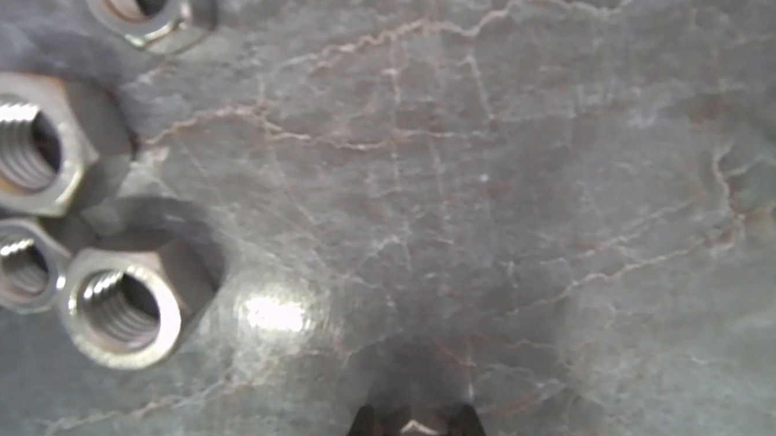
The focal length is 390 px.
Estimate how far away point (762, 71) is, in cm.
7.8
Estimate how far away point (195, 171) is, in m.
0.081
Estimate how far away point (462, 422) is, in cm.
9.1
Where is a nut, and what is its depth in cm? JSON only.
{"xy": [41, 147], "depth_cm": 8.0}
